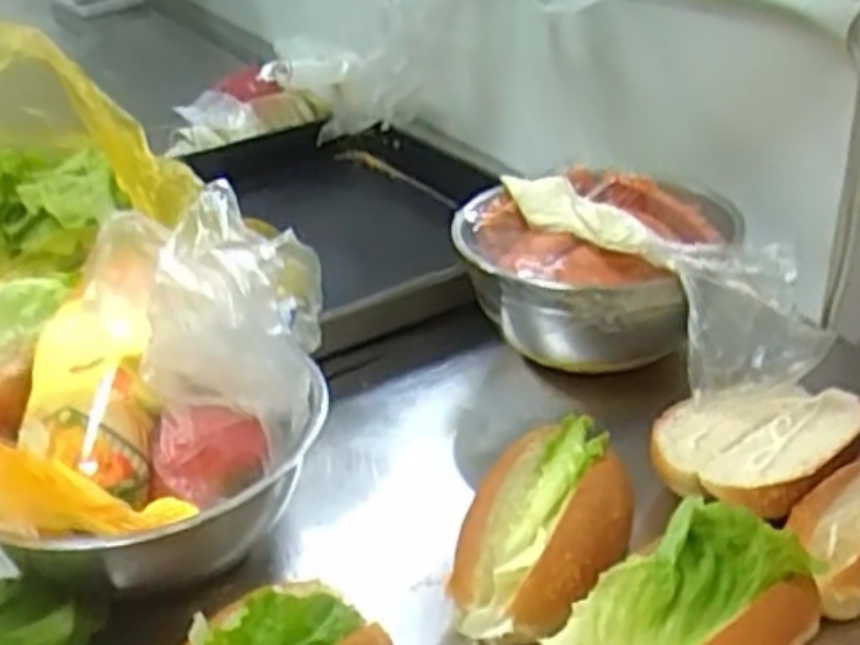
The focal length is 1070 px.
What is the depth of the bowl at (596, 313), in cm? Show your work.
Edge pixels: (451, 240), (743, 232)
Actual size ≈ 22.9 cm
Apparent size = sqrt((743 - 451)^2 + (240 - 232)^2) = 292 px
Depth = focal length * actual size / apparent size = 1070 * 22.9 / 292 = 83.9 cm
